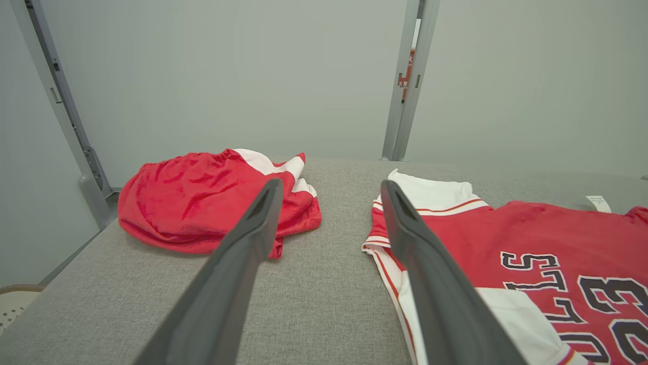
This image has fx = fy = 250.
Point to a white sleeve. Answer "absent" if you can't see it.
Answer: <512, 309>
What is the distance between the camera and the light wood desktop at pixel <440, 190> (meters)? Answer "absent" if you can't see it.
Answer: absent
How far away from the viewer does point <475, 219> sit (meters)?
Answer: 0.304 m.
